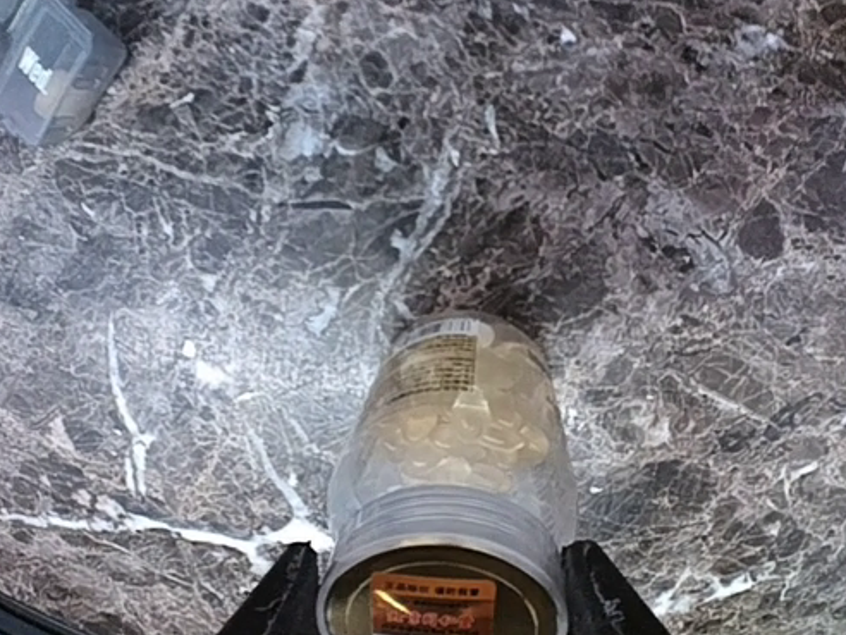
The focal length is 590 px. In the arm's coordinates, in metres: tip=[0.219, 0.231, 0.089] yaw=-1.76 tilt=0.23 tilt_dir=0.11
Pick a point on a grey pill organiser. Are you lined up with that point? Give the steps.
Grey pill organiser: pixel (40, 55)
Going straight down, the gripper lands at: (441, 570)
Error right in the image ≈ -0.118 m
Error up in the image ≈ 0.103 m
Image right, in the arm's axes = (cos(yaw), sin(yaw)) = (cos(-1.76), sin(-1.76)) = (-0.188, -0.982)
Image up, in the arm's axes = (-sin(yaw), cos(yaw)) = (0.982, -0.188)
Move = error right × image right + error up × image up = -0.118 × (-0.188, -0.982) + 0.103 × (0.982, -0.188) = (0.123, 0.097) m
Goal = tip + move = (0.219, 0.231) + (0.123, 0.097) = (0.342, 0.328) m
Distance to move = √(0.123² + 0.097²) = 0.157 m
Lined up (within 0.02 m)? 0.157 ≥ 0.02, so no
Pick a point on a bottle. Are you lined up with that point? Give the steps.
Bottle: pixel (453, 493)
Going straight down, the gripper lands at: (441, 570)
Error right in the image ≈ 0.002 m
Error up in the image ≈ 0.019 m
Image right, in the arm's axes = (cos(yaw), sin(yaw)) = (cos(-1.76), sin(-1.76)) = (-0.188, -0.982)
Image up, in the arm's axes = (-sin(yaw), cos(yaw)) = (0.982, -0.188)
Move = error right × image right + error up × image up = 0.002 × (-0.188, -0.982) + 0.019 × (0.982, -0.188) = (0.018, -0.006) m
Goal = tip + move = (0.219, 0.231) + (0.018, -0.006) = (0.237, 0.225) m
Distance to move = √(0.018² + (-0.006)²) = 0.019 m
Lined up (within 0.02 m)? 0.019 < 0.02, so yes
